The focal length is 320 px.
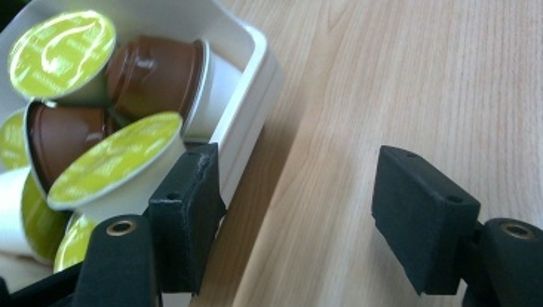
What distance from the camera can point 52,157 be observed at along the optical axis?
0.13 m

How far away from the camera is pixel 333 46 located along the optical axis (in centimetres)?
20.6

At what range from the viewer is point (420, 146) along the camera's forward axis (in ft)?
0.46

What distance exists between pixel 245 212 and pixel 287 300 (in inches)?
2.09

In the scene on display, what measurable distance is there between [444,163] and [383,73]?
0.210ft

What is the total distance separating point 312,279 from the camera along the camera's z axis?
13.5 cm

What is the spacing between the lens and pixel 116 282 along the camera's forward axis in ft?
0.18

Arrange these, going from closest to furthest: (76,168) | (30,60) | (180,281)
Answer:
1. (180,281)
2. (76,168)
3. (30,60)

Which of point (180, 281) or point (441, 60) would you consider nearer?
point (180, 281)

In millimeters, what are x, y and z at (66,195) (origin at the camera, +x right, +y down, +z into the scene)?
(-71, 14, 109)

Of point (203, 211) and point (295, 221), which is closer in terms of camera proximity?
point (203, 211)

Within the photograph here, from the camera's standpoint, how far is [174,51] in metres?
0.14

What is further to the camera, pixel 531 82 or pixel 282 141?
pixel 282 141

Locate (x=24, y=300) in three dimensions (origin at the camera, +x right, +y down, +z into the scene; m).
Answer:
(-0.048, 0.029, 0.061)

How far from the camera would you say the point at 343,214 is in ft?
0.47

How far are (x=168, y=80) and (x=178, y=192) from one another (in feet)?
0.26

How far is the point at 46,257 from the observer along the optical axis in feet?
0.48

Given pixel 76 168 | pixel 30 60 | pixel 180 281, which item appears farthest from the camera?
pixel 30 60

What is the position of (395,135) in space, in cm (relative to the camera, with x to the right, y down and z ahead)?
(5.7, -0.8, 14.9)

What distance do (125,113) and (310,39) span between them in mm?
136

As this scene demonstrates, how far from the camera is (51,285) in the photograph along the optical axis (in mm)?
64

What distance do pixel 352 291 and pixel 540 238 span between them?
0.239ft

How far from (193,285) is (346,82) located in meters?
0.14
